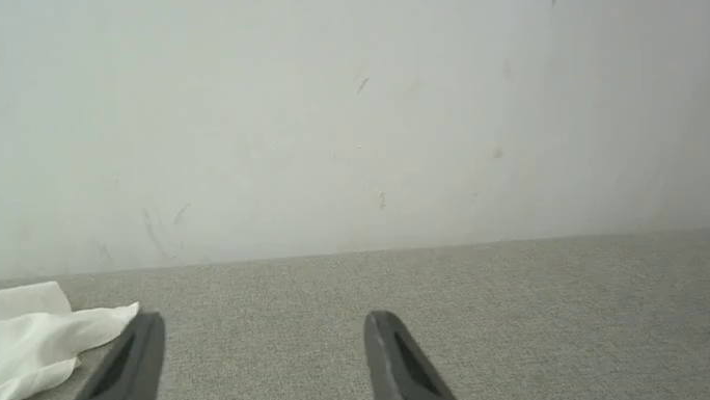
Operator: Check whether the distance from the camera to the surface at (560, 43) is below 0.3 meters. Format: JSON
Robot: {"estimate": false}
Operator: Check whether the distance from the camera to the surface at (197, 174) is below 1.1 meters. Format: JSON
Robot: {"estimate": true}
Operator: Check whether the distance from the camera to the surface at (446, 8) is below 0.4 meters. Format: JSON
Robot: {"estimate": false}
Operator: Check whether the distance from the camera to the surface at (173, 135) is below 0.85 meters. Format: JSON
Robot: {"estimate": true}
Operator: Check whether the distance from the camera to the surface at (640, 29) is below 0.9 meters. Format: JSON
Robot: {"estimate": true}
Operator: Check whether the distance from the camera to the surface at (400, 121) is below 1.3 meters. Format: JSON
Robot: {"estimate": true}
